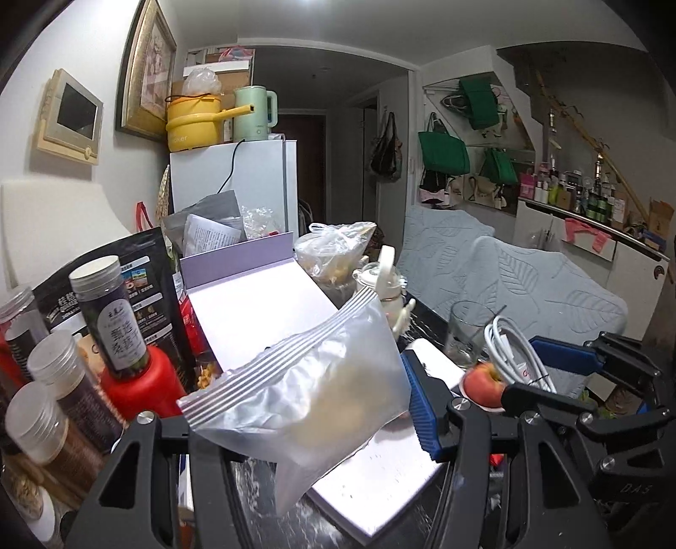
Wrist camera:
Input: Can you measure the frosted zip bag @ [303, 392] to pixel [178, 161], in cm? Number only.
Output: 102.5
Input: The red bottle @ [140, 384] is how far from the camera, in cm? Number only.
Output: 19.2
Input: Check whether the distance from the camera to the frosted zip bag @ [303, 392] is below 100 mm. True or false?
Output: true
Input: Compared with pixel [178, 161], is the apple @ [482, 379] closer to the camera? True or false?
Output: true
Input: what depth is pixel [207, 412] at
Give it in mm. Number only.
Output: 60
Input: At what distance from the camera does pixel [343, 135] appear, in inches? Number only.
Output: 123.5
